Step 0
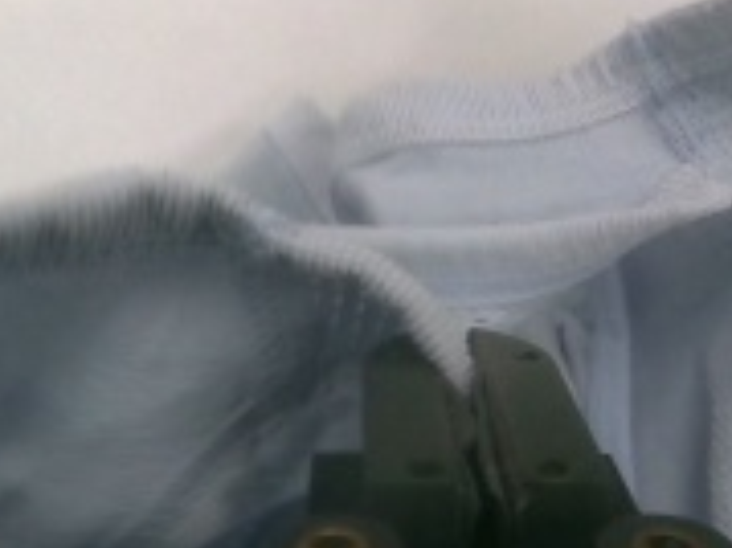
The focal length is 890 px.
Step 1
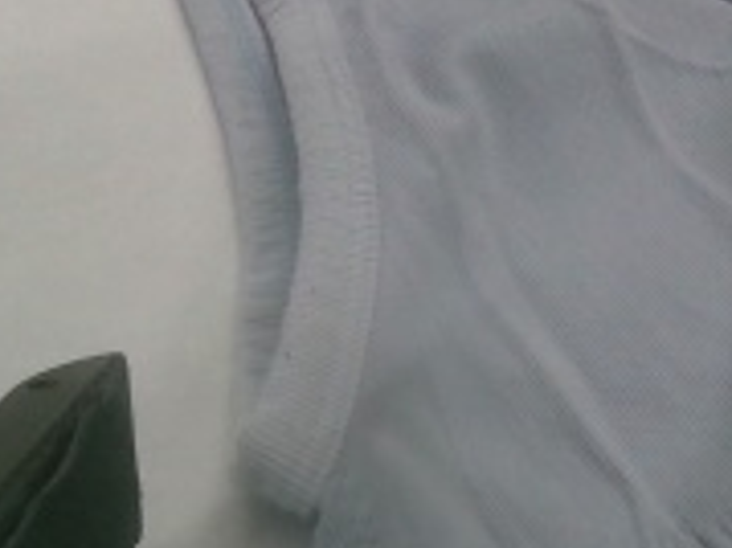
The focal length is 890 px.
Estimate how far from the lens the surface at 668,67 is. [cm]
20 centimeters
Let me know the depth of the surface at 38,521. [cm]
7 centimeters
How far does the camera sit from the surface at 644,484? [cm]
15 centimeters
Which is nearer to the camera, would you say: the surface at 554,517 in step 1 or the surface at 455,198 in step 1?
the surface at 554,517 in step 1
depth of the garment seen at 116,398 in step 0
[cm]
14 centimeters
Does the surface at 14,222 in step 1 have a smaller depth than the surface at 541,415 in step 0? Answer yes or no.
no
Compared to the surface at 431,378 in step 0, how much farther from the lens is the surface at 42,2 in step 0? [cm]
14 centimeters
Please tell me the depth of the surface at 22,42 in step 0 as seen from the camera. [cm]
23 centimeters
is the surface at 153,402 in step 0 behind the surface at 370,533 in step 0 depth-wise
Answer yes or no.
yes
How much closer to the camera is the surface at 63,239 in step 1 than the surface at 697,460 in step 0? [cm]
3 centimeters
